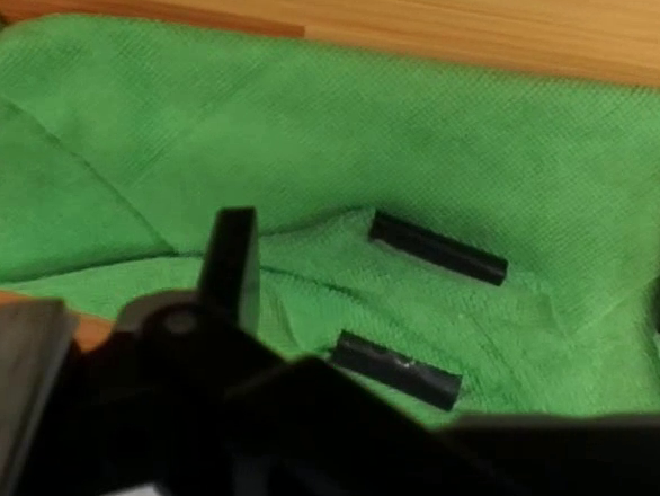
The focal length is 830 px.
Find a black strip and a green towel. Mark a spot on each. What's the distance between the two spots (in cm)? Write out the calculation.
Black strip: pixel (409, 237), depth ~ 28.1 cm
Green towel: pixel (158, 122), depth ~ 29.0 cm
Offset in the image plane ~ 9.6 cm
Depth offset = 29.0 - 28.1 = 0.9 cm
Straight-line distance = sqrt(offset in the image plane**2 + depth offset**2) = sqrt(9.6**2 + 0.9**2) = 9.6 cm
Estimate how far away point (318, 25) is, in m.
0.285
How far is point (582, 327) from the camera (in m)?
0.280
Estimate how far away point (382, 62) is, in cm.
27.8
